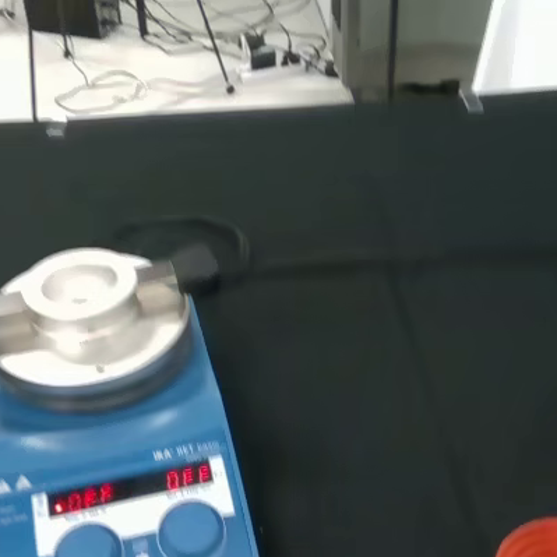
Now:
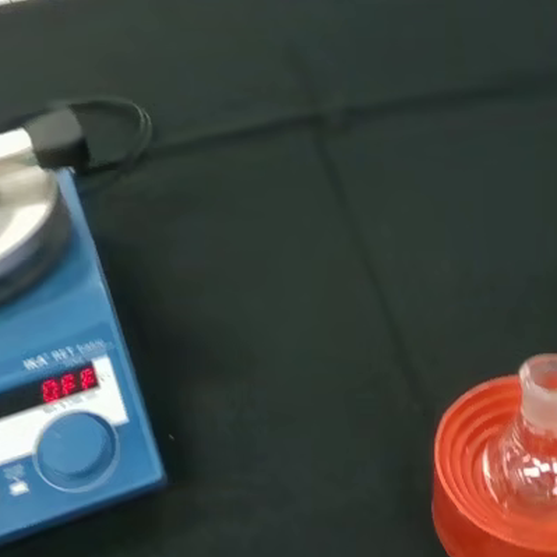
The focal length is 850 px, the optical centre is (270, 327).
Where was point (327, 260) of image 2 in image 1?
[397, 389]
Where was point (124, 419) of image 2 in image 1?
[232, 512]
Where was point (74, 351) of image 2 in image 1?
[194, 448]
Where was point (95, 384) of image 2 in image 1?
[210, 479]
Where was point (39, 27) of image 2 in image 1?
[152, 144]
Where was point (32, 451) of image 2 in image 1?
[156, 530]
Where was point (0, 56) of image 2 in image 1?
[117, 167]
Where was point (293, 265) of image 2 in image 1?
[368, 391]
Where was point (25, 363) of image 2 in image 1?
[154, 454]
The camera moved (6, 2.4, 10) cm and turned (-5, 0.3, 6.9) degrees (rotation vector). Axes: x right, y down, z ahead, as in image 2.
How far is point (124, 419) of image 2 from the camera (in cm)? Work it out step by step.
Same point in image 1: (232, 512)
Lens distortion: small
Without the rotation = (232, 512) rotated by (5, -0.3, -6.9) degrees = (246, 439)
Parallax in x = 246 - 124 = 122 px
Pixels from centre = 246 - 270 = -24 px
Depth = (focal length * move right - pixels from centre * move ahead) / parallax = (850 * 6 - (-24) * 10) / 122 = (5100 - (-240)) / 122 = 5340 / 122 = 43.8 cm
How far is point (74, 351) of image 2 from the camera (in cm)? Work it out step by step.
Same point in image 1: (194, 448)
Lens distortion: small
Without the rotation = (194, 448) rotated by (5, -0.3, -6.9) degrees = (201, 382)
Parallax in x = 201 - 74 = 127 px
Pixels from centre = 201 - 270 = -69 px
Depth = (focal length * move right - pixels from centre * move ahead) / parallax = (850 * 6 - (-69) * 10) / 127 = (5100 - (-690)) / 127 = 5790 / 127 = 45.6 cm
